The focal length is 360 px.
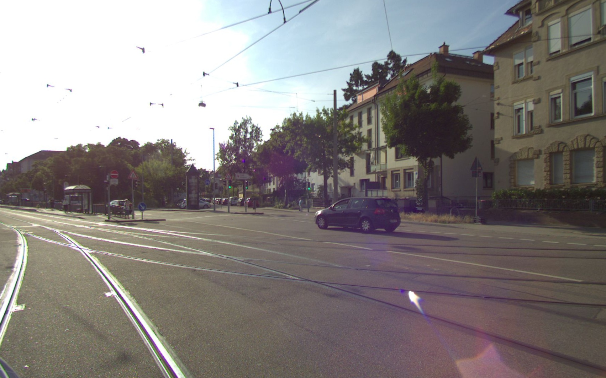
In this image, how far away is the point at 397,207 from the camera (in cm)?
1361

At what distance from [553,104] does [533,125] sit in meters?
1.47

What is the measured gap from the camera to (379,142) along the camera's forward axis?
42295 millimetres

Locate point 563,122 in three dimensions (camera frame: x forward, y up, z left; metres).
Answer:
(21.55, 3.79, -15.11)

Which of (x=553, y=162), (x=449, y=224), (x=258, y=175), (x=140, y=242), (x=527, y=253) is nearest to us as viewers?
(x=527, y=253)

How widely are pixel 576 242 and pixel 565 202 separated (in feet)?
29.1

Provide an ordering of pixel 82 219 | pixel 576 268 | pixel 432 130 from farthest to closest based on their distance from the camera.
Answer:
pixel 82 219 > pixel 432 130 > pixel 576 268

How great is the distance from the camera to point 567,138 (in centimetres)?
2137

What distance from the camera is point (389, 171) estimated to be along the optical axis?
3723 centimetres

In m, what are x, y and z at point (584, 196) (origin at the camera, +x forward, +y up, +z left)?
(17.47, -0.36, -13.21)

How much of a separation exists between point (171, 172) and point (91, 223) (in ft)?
108

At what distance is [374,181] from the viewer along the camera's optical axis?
138 feet

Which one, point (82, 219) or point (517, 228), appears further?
point (82, 219)

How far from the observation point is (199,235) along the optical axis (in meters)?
13.6

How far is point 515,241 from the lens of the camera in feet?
36.2

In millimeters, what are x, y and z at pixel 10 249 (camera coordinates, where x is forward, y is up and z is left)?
(10114, -1743, 8726)

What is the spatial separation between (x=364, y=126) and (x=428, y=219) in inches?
1049

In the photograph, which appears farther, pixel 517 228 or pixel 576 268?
pixel 517 228

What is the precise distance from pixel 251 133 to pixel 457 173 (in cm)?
4194

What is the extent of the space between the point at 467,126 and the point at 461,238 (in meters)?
11.6

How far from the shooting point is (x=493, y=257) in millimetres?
8227

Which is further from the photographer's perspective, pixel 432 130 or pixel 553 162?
pixel 553 162

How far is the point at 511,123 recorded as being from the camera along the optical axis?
26.9 m
